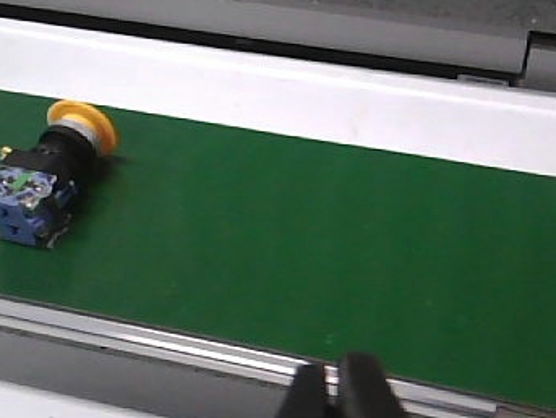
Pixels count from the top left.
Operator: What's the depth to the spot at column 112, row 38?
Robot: 671mm
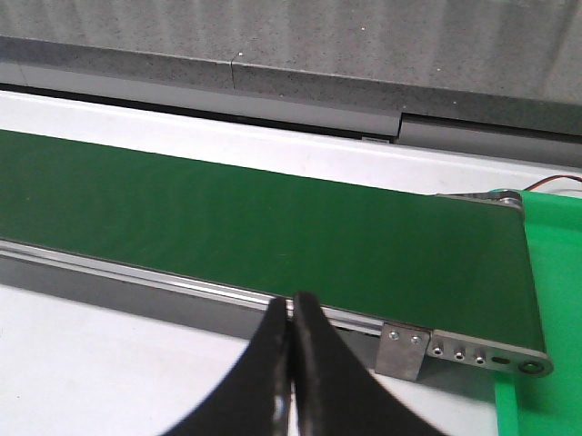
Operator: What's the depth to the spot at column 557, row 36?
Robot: 635mm
